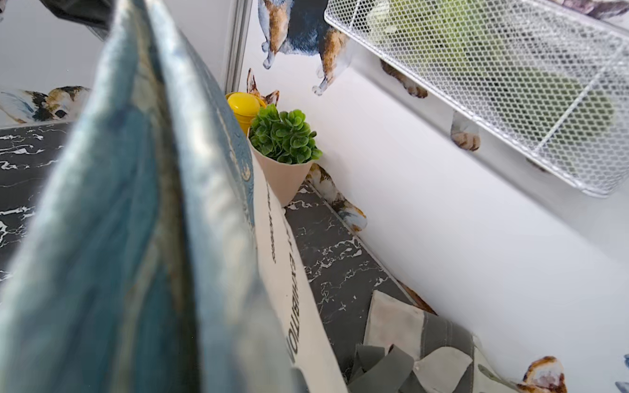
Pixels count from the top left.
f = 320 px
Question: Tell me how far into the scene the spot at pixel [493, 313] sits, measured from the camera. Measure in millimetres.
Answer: 525

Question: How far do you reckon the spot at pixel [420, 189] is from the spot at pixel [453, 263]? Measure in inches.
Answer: 4.9

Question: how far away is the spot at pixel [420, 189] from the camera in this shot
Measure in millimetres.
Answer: 571

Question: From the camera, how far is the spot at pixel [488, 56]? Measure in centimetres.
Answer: 35.0

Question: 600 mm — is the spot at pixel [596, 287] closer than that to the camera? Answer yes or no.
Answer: Yes

